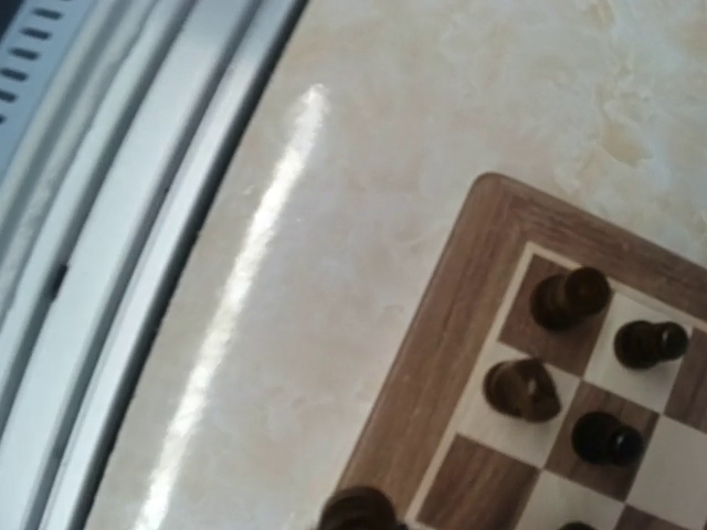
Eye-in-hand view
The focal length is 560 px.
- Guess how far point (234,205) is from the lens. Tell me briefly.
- It's roughly 21.2 cm from the lens.
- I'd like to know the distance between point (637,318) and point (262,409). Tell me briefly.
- Looks like 13.2 cm.
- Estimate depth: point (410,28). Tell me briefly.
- That's 22.2 cm.
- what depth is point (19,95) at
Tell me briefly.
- Depth: 22.5 cm.
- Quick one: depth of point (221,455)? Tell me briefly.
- I'd say 19.5 cm.
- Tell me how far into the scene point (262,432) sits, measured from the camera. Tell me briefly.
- It's 19.5 cm away.
